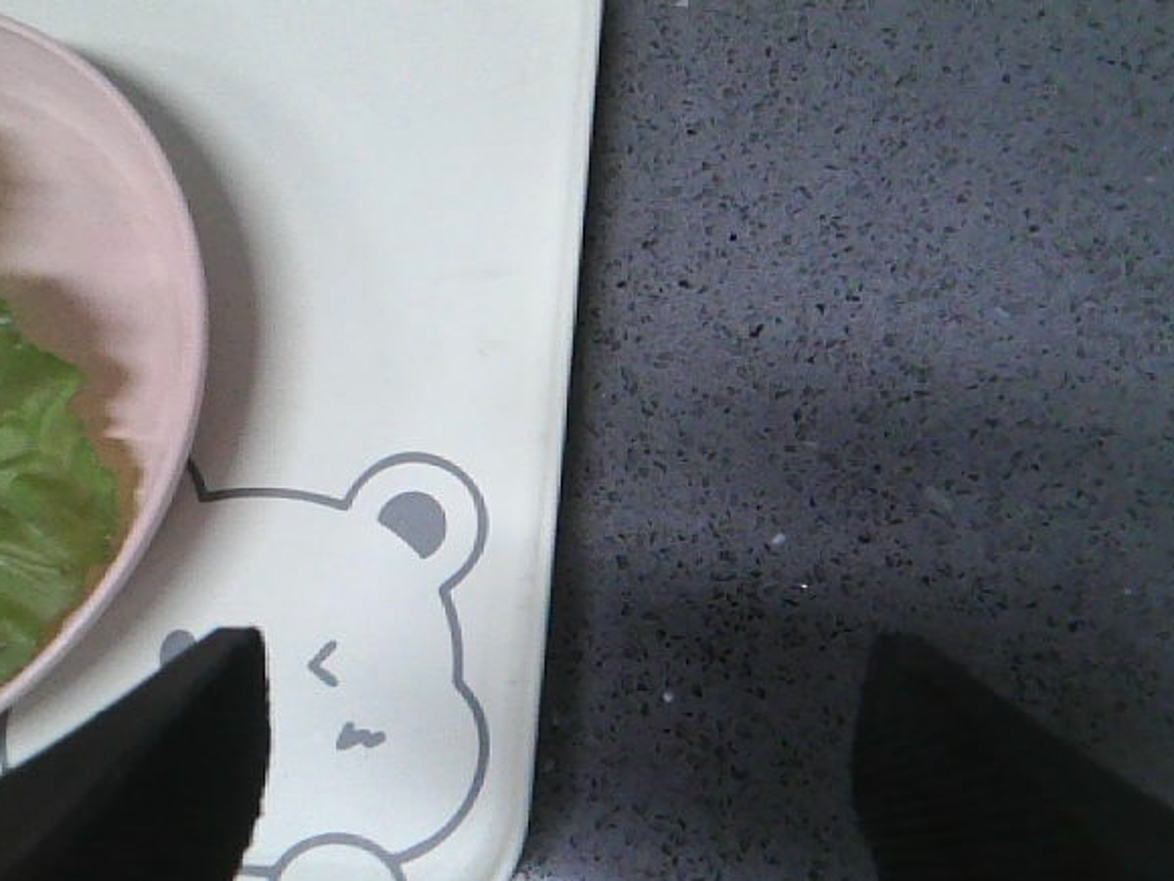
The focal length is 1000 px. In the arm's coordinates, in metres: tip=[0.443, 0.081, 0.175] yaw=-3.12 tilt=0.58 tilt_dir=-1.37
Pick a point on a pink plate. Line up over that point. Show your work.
Pink plate: at (61, 201)
Going straight down, the gripper lands at: (616, 682)
Gap right in the image ≈ -0.143 m
Gap up in the image ≈ 0.118 m
Image right, in the arm's axes = (cos(yaw), sin(yaw)) = (cos(-3.12), sin(-3.12)) = (-1.000, -0.022)
Image up, in the arm's axes = (-sin(yaw), cos(yaw)) = (0.022, -1.000)
Move = gap right · image right + gap up · image up = -0.143 · (-1.000, -0.022) + 0.118 · (0.022, -1.000) = (0.146, -0.115) m
New position = tip + move = (0.443, 0.081) + (0.146, -0.115) = (0.589, -0.034) m
Distance to move = √(0.146² + (-0.115)²) = 0.186 m
Already lined up (within 0.02 m)? 0.186 ≥ 0.02, so no
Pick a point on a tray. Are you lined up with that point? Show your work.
Tray: at (377, 156)
Going straight down, the gripper lands at: (616, 682)
Gap right in the image ≈ -0.063 m
Gap up in the image ≈ 0.131 m
Image right, in the arm's axes = (cos(yaw), sin(yaw)) = (cos(-3.12), sin(-3.12)) = (-1.000, -0.022)
Image up, in the arm's axes = (-sin(yaw), cos(yaw)) = (0.022, -1.000)
Move = gap right · image right + gap up · image up = -0.063 · (-1.000, -0.022) + 0.131 · (0.022, -1.000) = (0.066, -0.130) m
New position = tip + move = (0.443, 0.081) + (0.066, -0.130) = (0.509, -0.049) m
Distance to move = √(0.066² + (-0.130)²) = 0.146 m
Lined up (within 0.02 m)? 0.146 ≥ 0.02, so no
